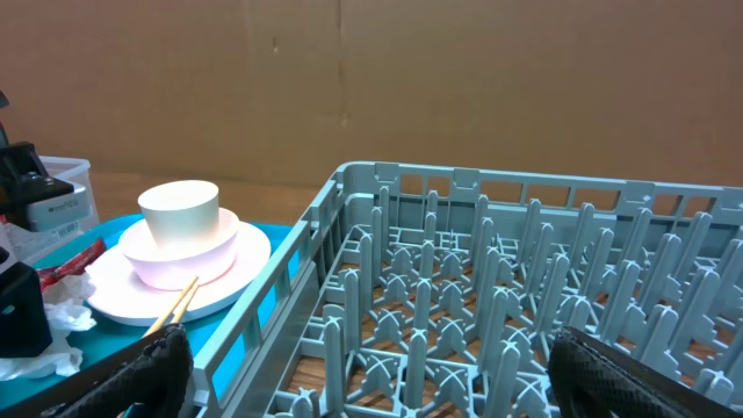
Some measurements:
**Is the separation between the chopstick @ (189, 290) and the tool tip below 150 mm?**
No.

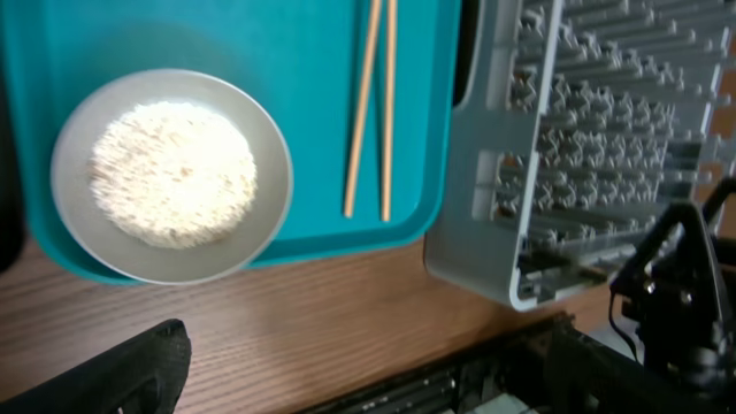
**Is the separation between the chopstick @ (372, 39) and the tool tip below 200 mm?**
No.

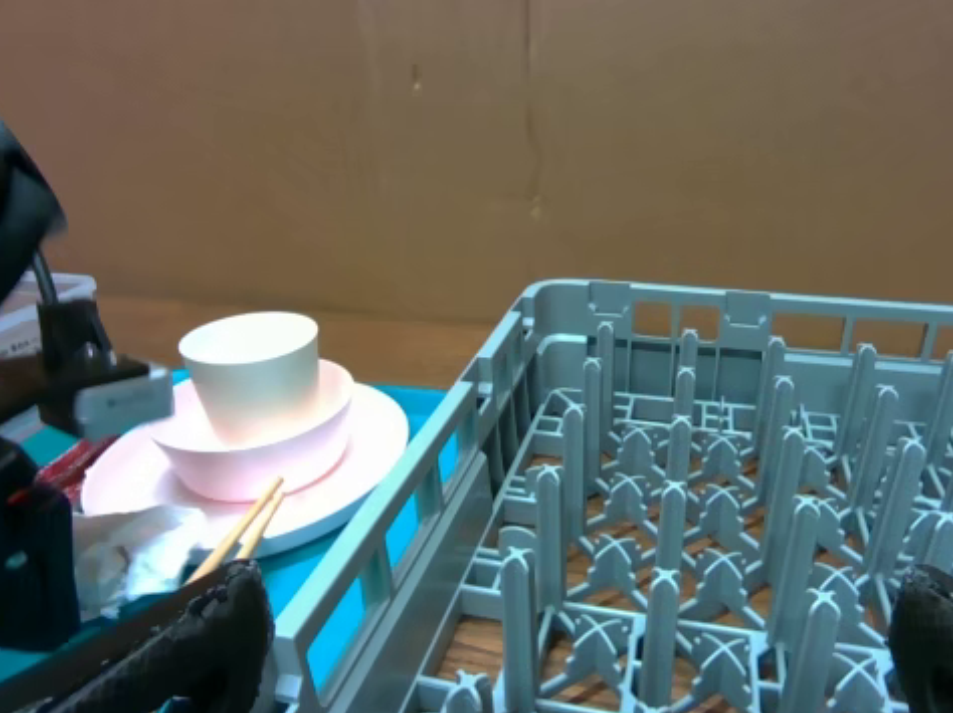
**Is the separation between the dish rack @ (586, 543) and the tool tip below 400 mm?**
Yes.

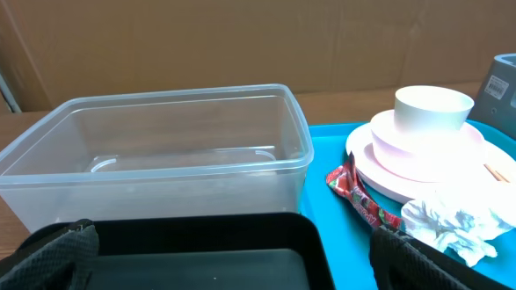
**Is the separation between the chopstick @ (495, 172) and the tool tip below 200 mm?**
No.

